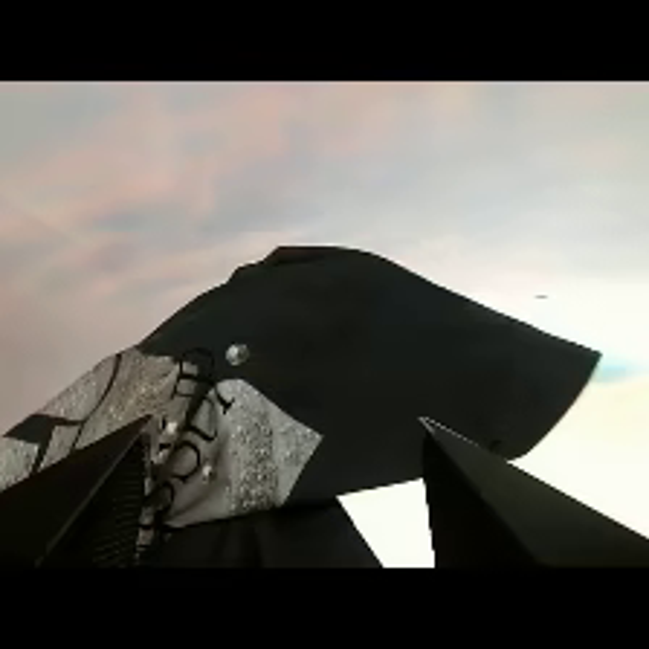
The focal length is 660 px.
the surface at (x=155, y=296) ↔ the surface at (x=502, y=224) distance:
27 centimetres
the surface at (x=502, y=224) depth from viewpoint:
48 centimetres
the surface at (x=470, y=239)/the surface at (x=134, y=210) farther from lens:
The surface at (x=134, y=210)
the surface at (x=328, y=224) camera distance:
51 centimetres
